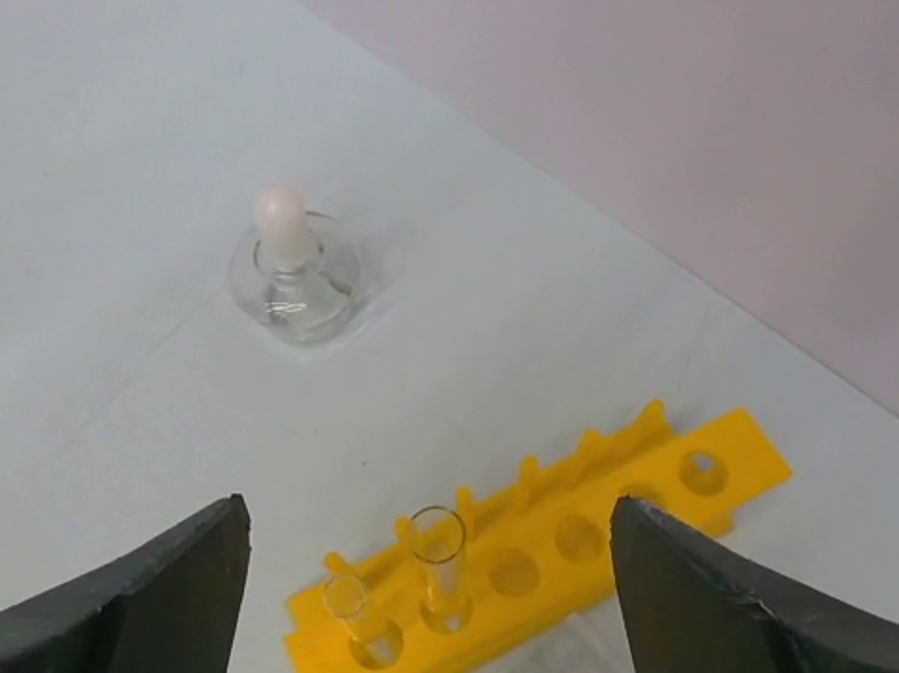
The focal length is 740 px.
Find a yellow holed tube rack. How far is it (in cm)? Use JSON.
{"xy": [536, 537], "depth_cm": 33.4}
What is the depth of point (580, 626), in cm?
38.8
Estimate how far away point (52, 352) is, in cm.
47.1
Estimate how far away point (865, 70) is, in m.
0.30
